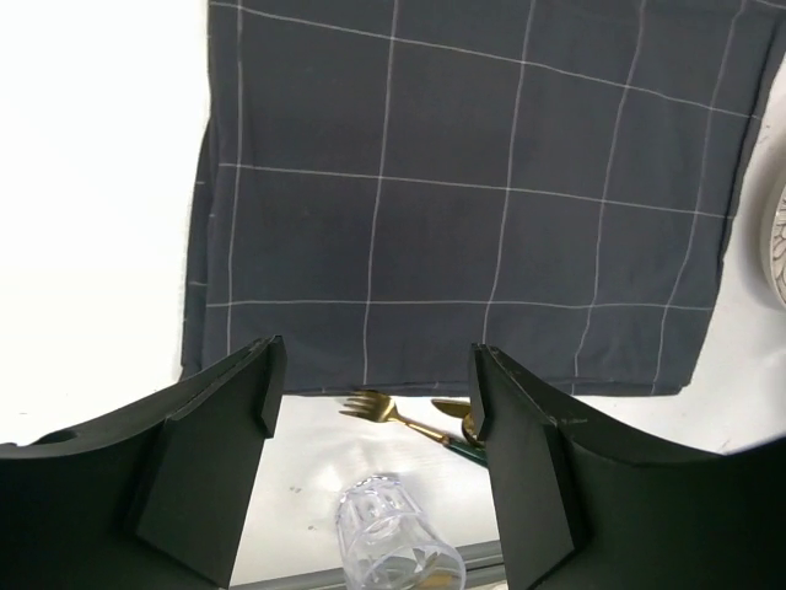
Looking at this frame, how far are the fingertips from the fork (cm)? Return JSON.
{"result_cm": 23.5}
What is the remaining forward travel for the fingers to reach the dark grey checked cloth placemat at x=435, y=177 (cm)? Return JSON.
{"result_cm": 20.1}
Are the gripper and the dark grey checked cloth placemat aligned to within 4.2 cm? Return JSON.
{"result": false}
